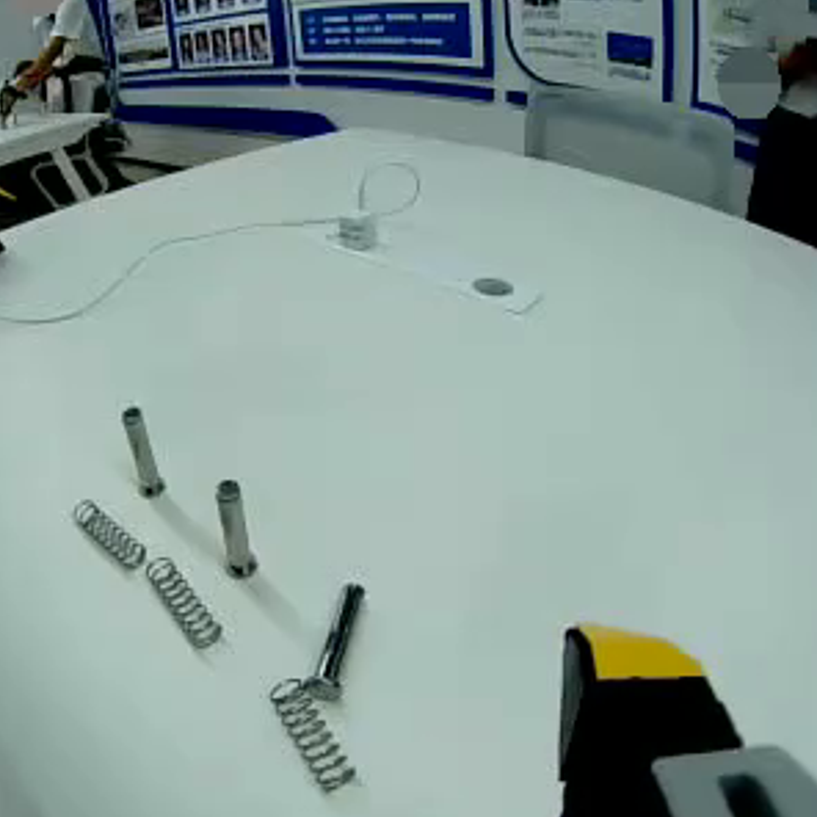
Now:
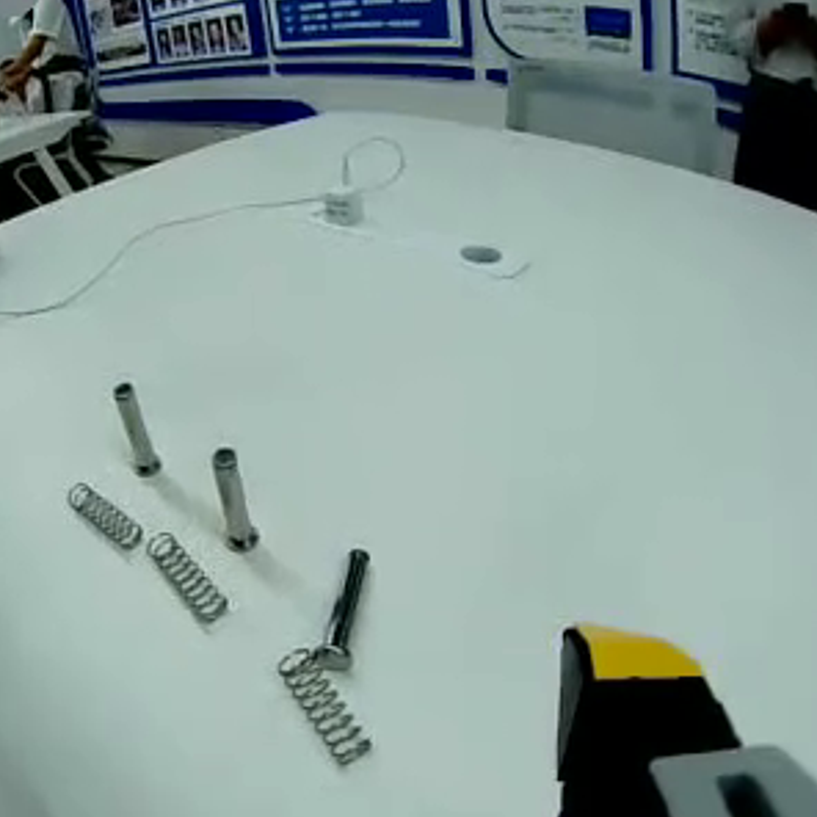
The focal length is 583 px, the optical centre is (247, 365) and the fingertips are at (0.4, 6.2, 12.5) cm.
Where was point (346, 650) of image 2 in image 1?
[336, 681]
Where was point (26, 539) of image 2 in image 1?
[29, 551]
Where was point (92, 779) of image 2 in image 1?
[87, 791]
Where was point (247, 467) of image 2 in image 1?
[249, 494]
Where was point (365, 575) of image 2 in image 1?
[359, 609]
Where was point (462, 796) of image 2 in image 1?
out of view
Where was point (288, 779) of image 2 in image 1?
[278, 802]
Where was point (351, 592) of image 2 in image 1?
[345, 625]
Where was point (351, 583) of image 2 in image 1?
[345, 617]
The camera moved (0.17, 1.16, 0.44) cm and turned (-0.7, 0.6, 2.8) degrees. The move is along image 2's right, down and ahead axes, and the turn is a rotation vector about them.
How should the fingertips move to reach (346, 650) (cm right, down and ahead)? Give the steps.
Match in image 1: (336, 681)
Lens distortion: too large to triangulate
Depth by eye ≈ 21.5 cm
Right of the camera ≈ 4.0 cm
Down from the camera ≈ 11.6 cm
From the fingertips = (right, down, depth) - fingertips = (4.0, 11.6, 21.5) - (0.4, 6.2, 12.5) = (3.6, 5.4, 9.0) cm
Between the fingers? no
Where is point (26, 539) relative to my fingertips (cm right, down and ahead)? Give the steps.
Match in image 1: (29, 551)
Lens distortion: too large to triangulate
Depth by eye ≈ 30.3 cm
Right of the camera ≈ -12.5 cm
Down from the camera ≈ 9.9 cm
From the fingertips = (right, down, depth) - fingertips = (-12.5, 9.9, 30.3) - (0.4, 6.2, 12.5) = (-12.9, 3.7, 17.8) cm
Between the fingers? no
